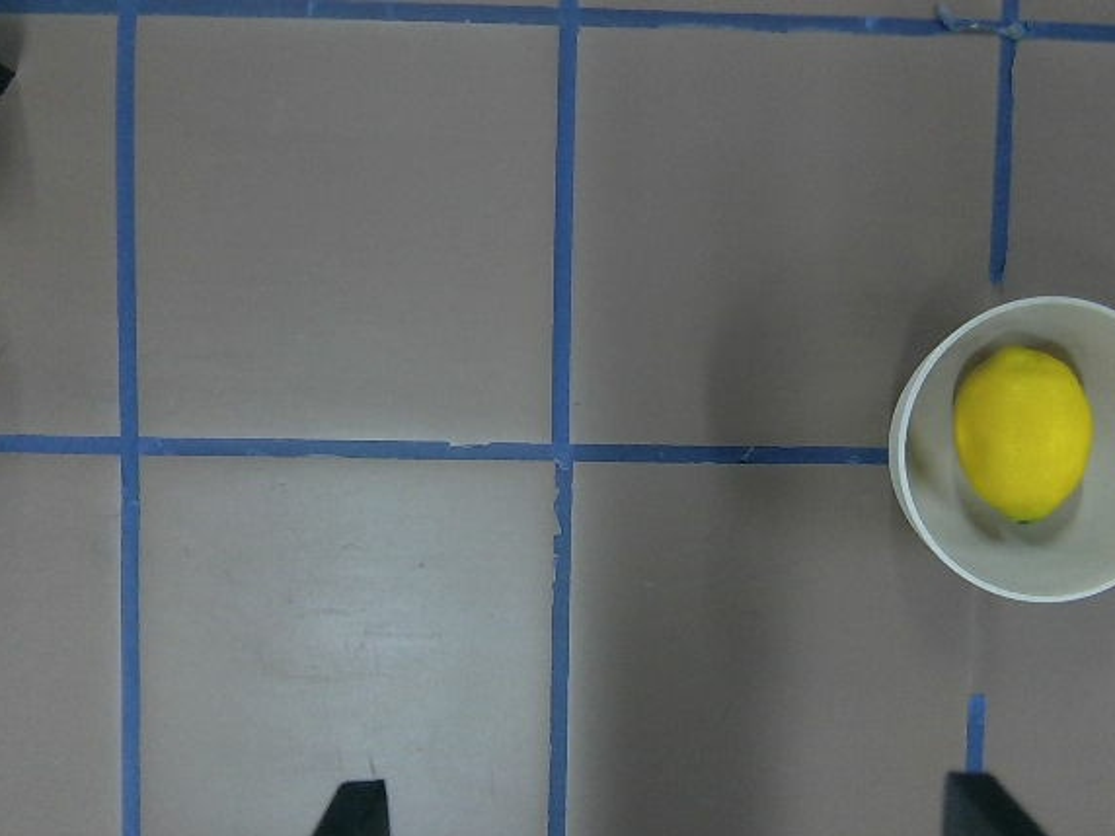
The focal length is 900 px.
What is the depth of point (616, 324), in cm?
50.1
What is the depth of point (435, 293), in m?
0.498
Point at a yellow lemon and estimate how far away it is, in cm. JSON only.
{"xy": [1020, 410], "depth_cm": 45.5}
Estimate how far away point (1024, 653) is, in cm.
51.9
